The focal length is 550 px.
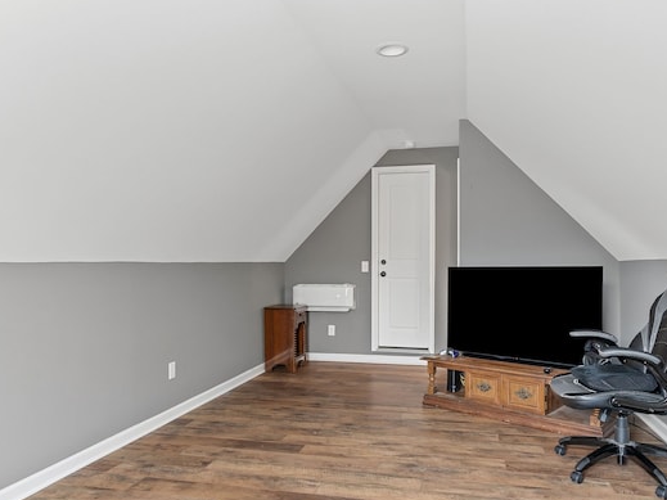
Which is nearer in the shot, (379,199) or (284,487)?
(284,487)

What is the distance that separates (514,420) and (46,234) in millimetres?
3041

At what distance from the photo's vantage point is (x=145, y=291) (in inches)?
143

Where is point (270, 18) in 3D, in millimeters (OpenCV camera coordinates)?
(-298, -1103, 2640)

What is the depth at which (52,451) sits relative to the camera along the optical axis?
281cm

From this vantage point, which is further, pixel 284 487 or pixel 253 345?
pixel 253 345

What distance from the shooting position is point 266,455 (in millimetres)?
3121

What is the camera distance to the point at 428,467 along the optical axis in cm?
293

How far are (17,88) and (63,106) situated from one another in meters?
0.22

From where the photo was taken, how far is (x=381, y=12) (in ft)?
8.86

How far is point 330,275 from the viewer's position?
5979 mm

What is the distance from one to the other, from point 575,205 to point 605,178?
93 cm

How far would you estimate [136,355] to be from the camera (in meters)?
3.52

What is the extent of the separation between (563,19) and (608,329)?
9.77 feet

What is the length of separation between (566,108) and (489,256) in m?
1.88

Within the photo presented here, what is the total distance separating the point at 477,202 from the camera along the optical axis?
14.5ft

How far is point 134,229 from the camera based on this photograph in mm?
3215

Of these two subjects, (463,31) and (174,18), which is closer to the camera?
(174,18)

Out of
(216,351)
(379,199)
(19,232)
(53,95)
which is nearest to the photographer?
(53,95)

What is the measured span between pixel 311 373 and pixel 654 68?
4.22 meters

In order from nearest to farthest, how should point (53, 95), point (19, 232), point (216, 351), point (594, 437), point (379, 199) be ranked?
point (53, 95), point (19, 232), point (594, 437), point (216, 351), point (379, 199)

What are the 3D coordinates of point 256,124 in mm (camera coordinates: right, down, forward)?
(-466, -765, 3360)

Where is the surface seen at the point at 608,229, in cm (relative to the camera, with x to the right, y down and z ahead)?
(191, -14, 372)
